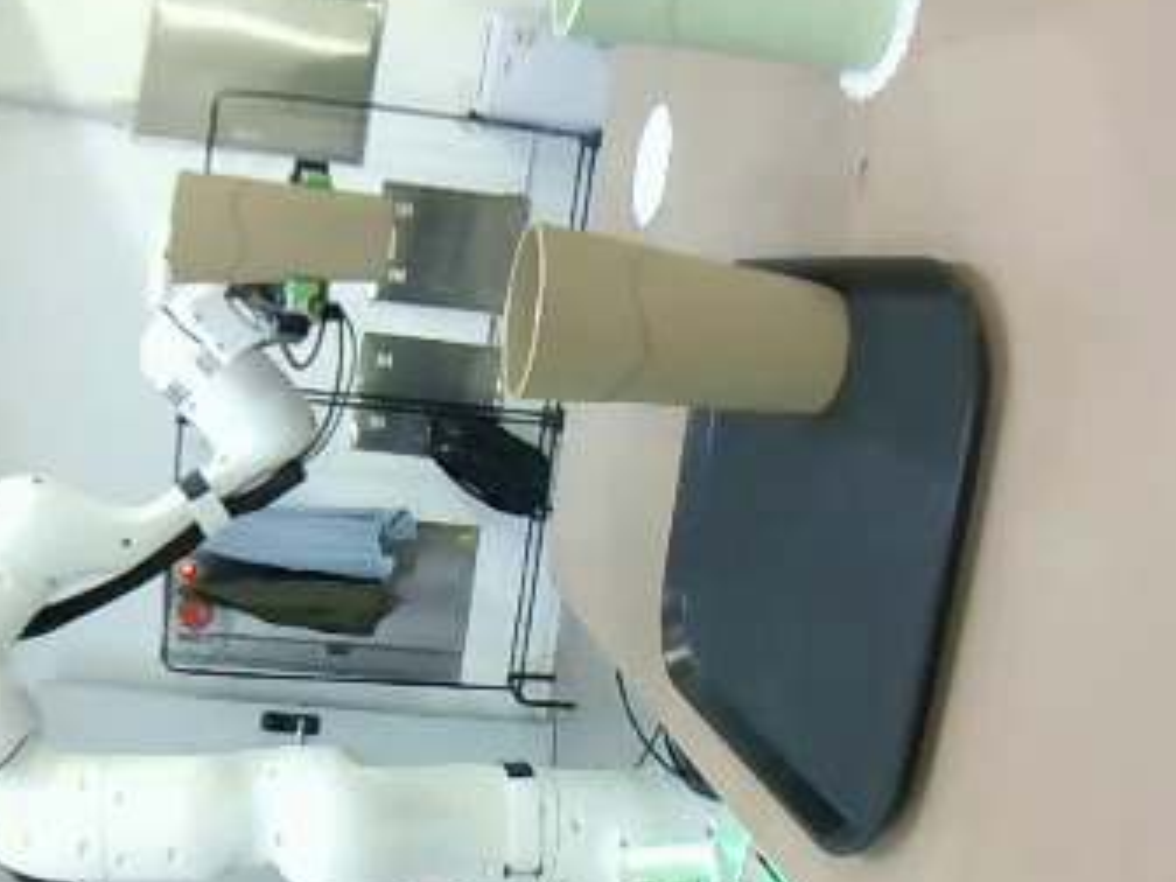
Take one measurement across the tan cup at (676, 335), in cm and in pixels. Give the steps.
Actual span ≈ 7.0 cm
Edge pixels: (669, 405), (684, 258)
Apparent span = √((684 − 669)² + (405 − 258)²) = 148 px
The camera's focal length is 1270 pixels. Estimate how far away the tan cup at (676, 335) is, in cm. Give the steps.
Distance = focal length × actual span / apparent span = 1270 × 7.0 / 148 = 60.1 cm
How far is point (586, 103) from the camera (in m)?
4.059
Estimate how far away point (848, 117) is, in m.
0.610
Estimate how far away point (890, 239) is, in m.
0.563
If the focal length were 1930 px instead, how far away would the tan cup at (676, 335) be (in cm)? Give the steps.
Distance = focal length × actual span / apparent span = 1930 × 7.0 / 148 = 91.3 cm
